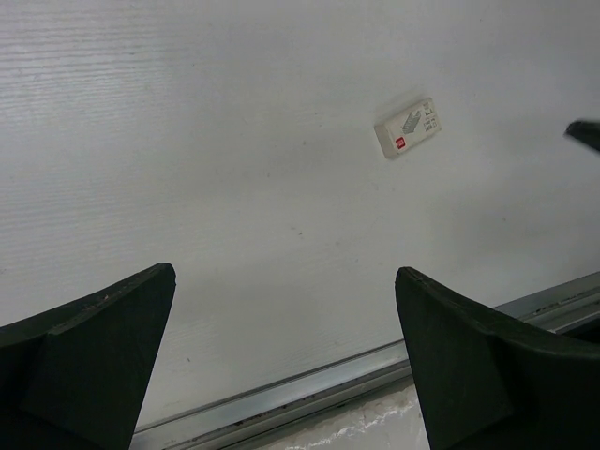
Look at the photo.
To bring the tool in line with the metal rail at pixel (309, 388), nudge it right.
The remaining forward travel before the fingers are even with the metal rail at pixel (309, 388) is 1.7cm.
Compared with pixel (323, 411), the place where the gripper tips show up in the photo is higher.
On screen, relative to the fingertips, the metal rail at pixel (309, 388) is lower.
